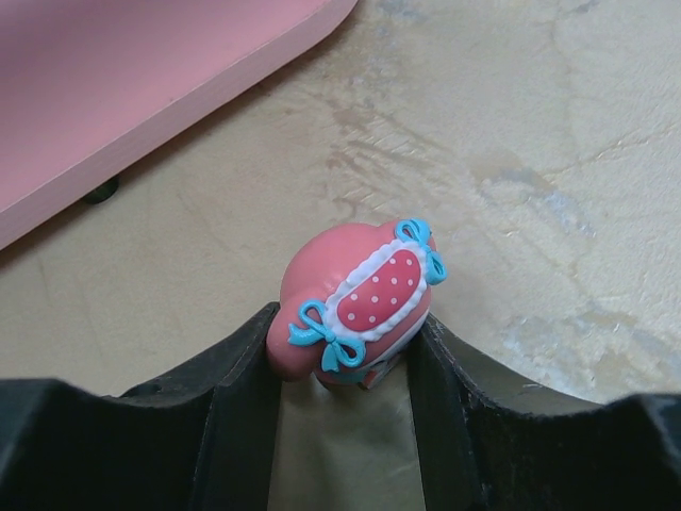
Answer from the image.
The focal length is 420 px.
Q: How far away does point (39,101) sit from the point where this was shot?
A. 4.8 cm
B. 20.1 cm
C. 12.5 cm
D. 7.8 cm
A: B.
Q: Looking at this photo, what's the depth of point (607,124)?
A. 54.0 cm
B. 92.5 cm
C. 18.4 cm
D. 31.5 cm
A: C.
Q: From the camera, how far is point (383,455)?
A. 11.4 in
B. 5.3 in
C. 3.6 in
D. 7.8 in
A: B.
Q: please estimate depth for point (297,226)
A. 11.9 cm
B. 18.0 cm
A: B.
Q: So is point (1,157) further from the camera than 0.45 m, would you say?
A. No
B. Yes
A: A.
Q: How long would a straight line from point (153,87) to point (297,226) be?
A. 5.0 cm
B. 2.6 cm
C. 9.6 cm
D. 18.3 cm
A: C.
